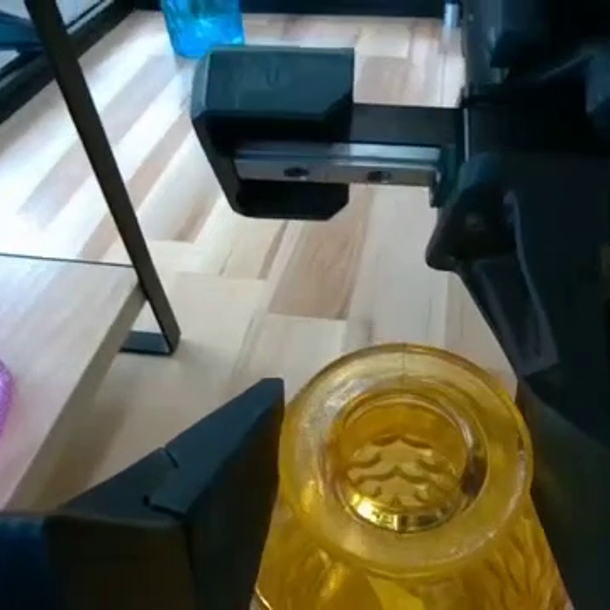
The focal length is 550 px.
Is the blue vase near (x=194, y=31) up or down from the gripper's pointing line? Up
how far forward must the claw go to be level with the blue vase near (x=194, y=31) Approx. 16 inches
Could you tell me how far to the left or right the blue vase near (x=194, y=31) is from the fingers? Left 6 inches
